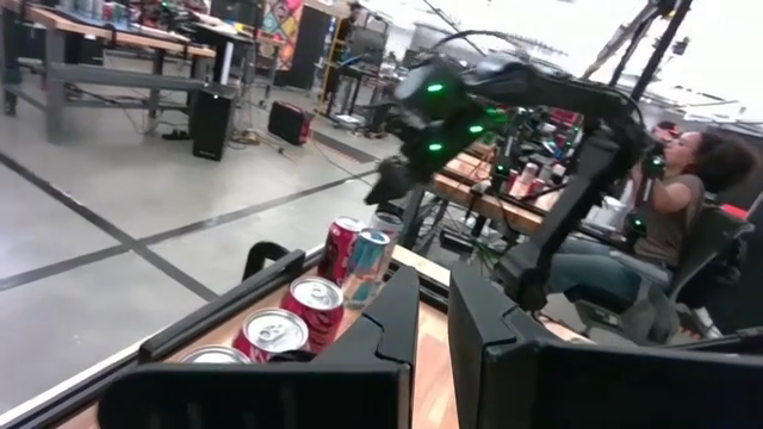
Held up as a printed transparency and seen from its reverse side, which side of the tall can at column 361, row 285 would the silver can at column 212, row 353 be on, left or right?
right
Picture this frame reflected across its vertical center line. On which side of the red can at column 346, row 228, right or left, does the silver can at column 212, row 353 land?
right
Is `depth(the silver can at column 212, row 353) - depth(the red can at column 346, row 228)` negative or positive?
negative
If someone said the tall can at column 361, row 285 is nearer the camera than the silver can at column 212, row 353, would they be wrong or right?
wrong
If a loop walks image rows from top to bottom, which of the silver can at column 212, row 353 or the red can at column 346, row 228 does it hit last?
the silver can
